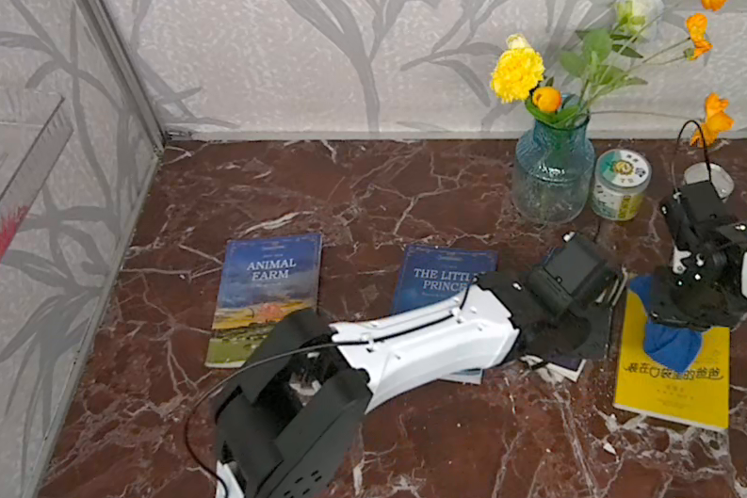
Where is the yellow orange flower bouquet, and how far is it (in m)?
(599, 62), 0.945 m
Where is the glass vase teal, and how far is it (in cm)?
(550, 173), 103.0 cm
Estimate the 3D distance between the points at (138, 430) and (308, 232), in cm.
36.5
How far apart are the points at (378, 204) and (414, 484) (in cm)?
45.4
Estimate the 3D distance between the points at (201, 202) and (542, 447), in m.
0.670
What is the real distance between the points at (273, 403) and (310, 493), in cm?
7.5
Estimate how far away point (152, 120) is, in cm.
122.1
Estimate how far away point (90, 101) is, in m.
1.068
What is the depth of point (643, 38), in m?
1.050
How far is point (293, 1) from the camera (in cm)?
106.5
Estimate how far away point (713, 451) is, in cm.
87.9
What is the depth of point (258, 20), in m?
1.089
